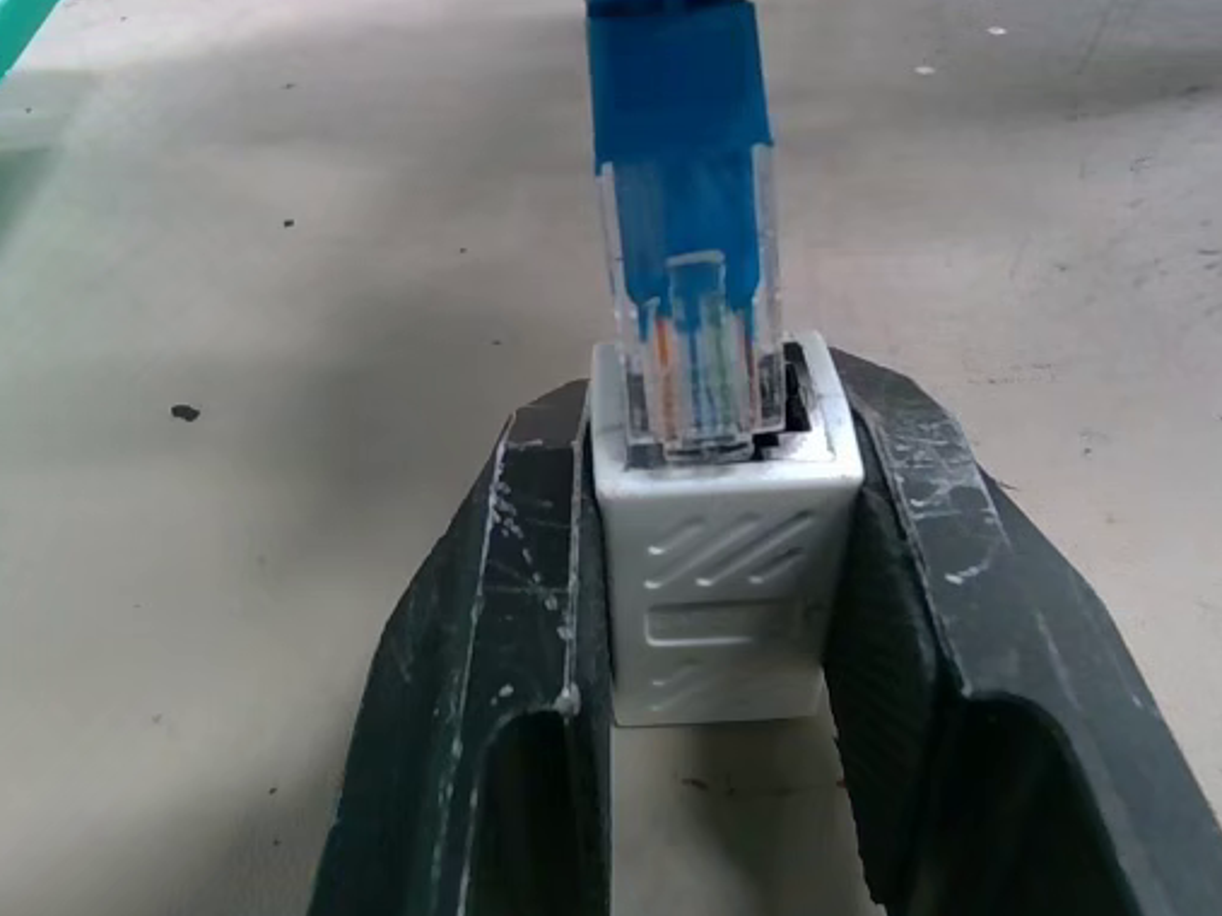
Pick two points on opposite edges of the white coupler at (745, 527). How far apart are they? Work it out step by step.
Actual span ≈ 1.8 cm
Edges: (606, 537), (849, 521)
Span in the image = √((849 − 606)² + (537 − 521)²) = 244 px
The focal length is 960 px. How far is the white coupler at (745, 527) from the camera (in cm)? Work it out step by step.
Depth = focal length × actual span ÷ span in the image = 960 × 1.8 ÷ 244 = 7.1 cm
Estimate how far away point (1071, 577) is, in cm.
6.3
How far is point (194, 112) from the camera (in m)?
0.181
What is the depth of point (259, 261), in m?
0.146
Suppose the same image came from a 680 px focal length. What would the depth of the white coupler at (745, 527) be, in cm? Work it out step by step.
Depth = focal length × actual span ÷ span in the image = 680 × 1.8 ÷ 244 = 5.0 cm
